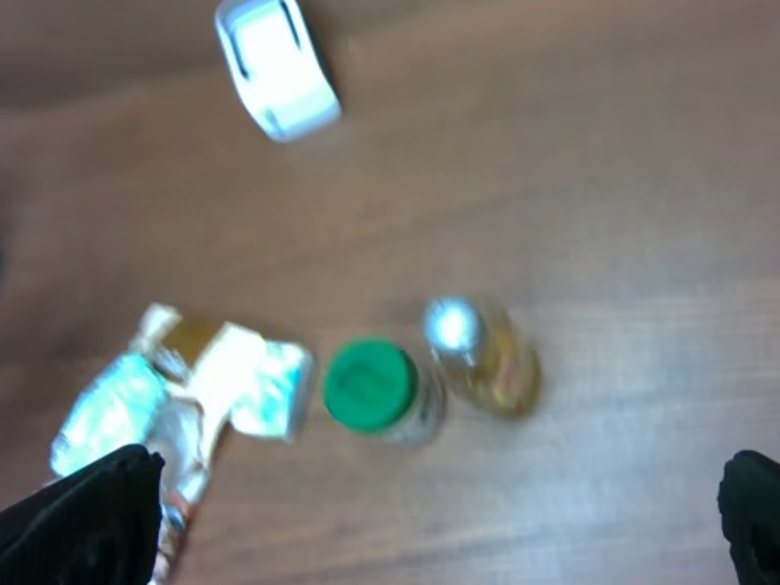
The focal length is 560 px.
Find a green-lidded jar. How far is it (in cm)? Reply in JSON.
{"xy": [383, 396], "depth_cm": 38.1}
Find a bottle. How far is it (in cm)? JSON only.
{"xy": [484, 354], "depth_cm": 31.3}
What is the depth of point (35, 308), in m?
0.632
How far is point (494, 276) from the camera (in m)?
0.480
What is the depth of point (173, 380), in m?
0.488
